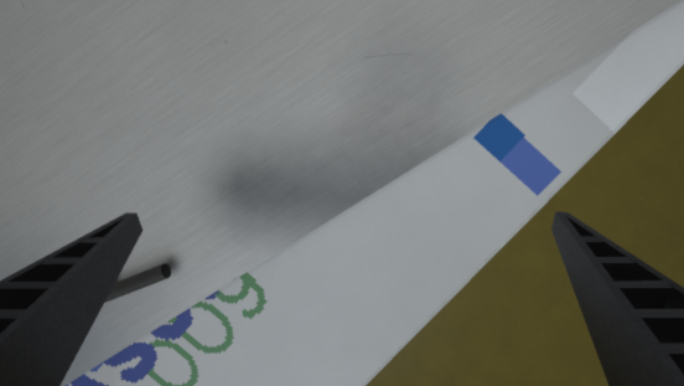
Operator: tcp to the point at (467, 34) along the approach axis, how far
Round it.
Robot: 4 centimeters
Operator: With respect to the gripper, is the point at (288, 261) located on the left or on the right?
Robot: left
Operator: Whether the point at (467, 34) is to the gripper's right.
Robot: yes
